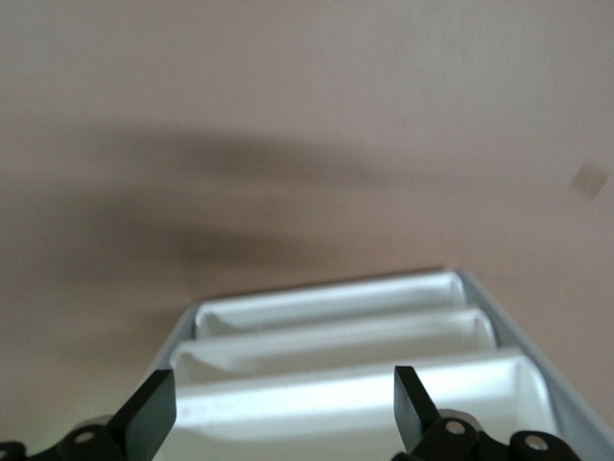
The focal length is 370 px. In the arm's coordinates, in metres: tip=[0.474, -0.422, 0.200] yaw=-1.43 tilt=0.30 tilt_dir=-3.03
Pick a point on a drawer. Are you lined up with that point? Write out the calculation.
Drawer: at (355, 408)
Going straight down, the gripper lands at: (300, 217)
Offset right in the picture ≈ 0.038 m
Offset up in the picture ≈ -0.076 m
Picture right, in the arm's axes = (cos(yaw), sin(yaw)) = (cos(-1.43), sin(-1.43)) = (0.140, -0.990)
Picture up, in the arm's axes = (-sin(yaw), cos(yaw)) = (0.990, 0.140)
Move = offset right × picture right + offset up × picture up = 0.038 × (0.140, -0.990) + (-0.076) × (0.990, 0.140) = (-0.070, -0.048) m
Target = tip + move = (0.474, -0.422) + (-0.070, -0.048) = (0.404, -0.470) m
Distance to move = √((-0.070)² + (-0.048)²) = 0.085 m
Lined up (within 0.02 m)? 0.085 ≥ 0.02, so no
